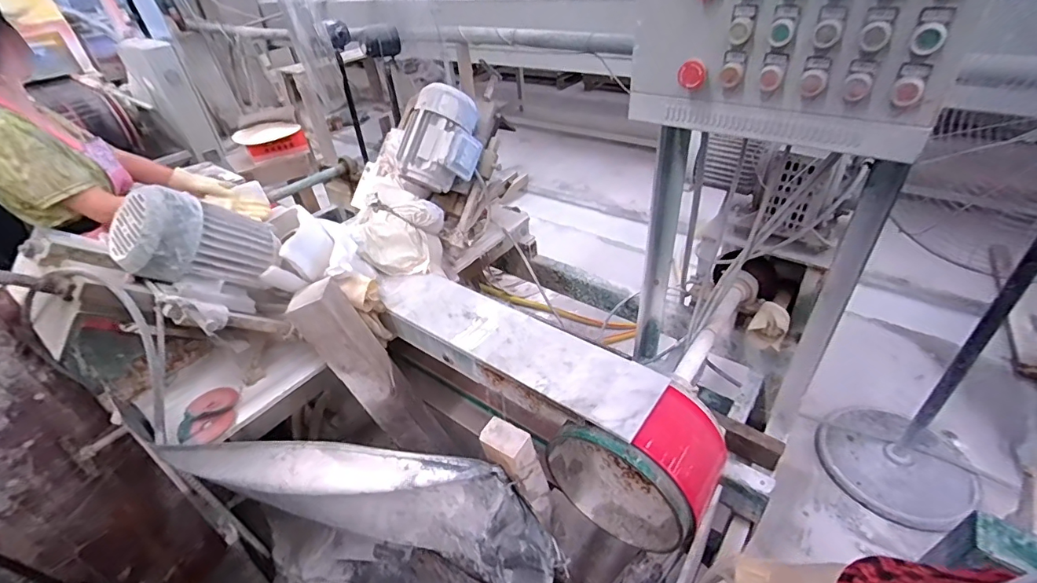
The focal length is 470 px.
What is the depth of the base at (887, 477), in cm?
142.2
